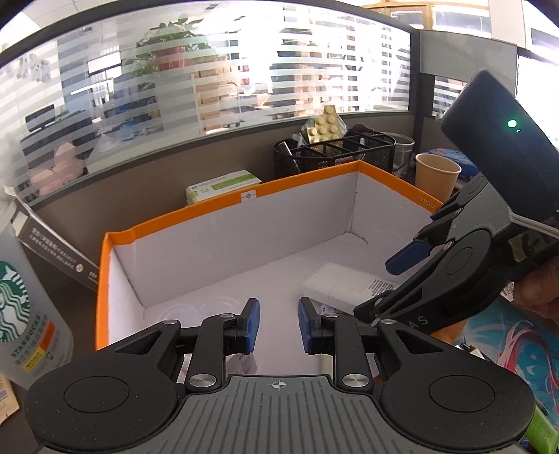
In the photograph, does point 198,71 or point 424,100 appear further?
point 424,100

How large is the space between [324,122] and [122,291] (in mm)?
379

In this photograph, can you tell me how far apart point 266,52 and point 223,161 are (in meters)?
0.177

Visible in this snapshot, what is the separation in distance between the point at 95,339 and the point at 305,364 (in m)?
0.234

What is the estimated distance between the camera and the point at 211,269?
274mm

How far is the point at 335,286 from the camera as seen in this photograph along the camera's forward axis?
243 mm

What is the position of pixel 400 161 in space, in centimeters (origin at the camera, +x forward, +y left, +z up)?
(44.8, -22.9, 15.2)

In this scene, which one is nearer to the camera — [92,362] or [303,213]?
[92,362]

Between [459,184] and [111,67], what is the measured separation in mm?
558

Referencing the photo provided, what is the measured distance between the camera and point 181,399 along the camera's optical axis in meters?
0.053

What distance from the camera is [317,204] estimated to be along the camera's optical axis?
0.964ft

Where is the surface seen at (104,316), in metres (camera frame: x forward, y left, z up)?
(0.136, 0.114, -0.049)

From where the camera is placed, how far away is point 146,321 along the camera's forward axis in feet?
0.803

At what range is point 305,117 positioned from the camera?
0.392m

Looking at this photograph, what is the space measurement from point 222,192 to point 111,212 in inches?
6.25

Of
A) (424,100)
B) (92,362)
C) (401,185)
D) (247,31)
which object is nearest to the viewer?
(92,362)

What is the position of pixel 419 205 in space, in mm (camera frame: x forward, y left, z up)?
(234, -139, 35)

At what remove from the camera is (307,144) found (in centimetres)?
36.4

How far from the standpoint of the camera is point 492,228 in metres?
0.098

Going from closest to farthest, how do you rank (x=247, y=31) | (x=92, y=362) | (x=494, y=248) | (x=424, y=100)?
(x=92, y=362) → (x=494, y=248) → (x=247, y=31) → (x=424, y=100)

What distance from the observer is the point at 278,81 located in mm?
339

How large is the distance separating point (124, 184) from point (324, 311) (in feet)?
0.946

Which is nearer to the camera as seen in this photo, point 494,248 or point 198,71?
point 494,248
